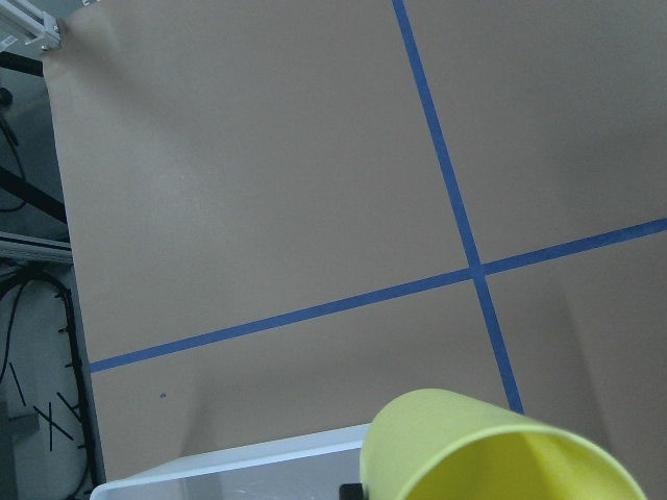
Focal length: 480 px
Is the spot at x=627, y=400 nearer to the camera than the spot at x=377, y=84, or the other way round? The spot at x=627, y=400.
